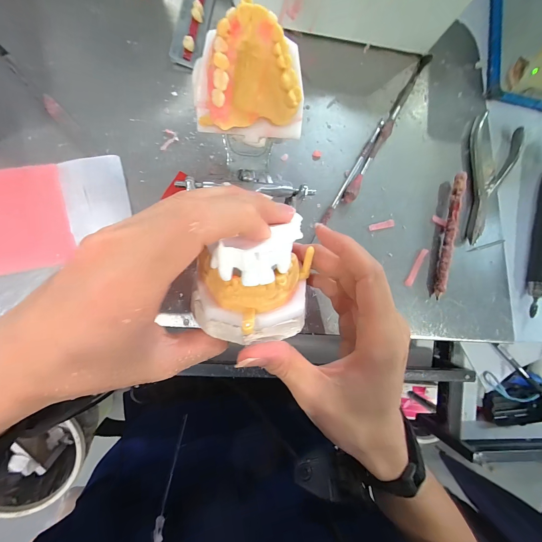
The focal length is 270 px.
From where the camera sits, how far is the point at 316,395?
15.7 centimetres

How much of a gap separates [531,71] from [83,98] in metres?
0.388

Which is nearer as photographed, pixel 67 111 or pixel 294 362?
pixel 294 362

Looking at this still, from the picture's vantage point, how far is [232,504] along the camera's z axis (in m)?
0.292

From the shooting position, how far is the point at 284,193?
0.664ft

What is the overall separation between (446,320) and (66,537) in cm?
39.6

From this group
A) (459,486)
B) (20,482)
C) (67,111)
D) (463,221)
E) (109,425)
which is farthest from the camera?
(459,486)

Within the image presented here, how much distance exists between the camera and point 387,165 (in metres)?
0.256

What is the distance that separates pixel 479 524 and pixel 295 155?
1279mm

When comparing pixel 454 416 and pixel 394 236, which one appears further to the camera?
pixel 454 416

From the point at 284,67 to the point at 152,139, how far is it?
12.0 centimetres

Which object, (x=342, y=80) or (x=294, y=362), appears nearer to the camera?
(x=294, y=362)

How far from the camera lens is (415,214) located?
0.840 feet

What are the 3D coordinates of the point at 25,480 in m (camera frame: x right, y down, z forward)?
(-0.661, 0.563, 0.724)

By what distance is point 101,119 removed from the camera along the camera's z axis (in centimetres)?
20.9

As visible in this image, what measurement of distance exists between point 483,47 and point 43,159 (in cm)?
42.3

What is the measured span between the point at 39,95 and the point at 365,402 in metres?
0.311

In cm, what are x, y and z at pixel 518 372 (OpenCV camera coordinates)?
(40.9, 16.8, 44.4)

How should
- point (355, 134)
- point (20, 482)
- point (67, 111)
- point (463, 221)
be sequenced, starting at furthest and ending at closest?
point (20, 482), point (463, 221), point (355, 134), point (67, 111)

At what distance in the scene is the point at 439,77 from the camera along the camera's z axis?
27.0 centimetres

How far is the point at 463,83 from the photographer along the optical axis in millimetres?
274

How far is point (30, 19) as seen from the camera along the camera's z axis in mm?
212

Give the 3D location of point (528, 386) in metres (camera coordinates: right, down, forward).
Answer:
(0.426, 0.191, 0.446)
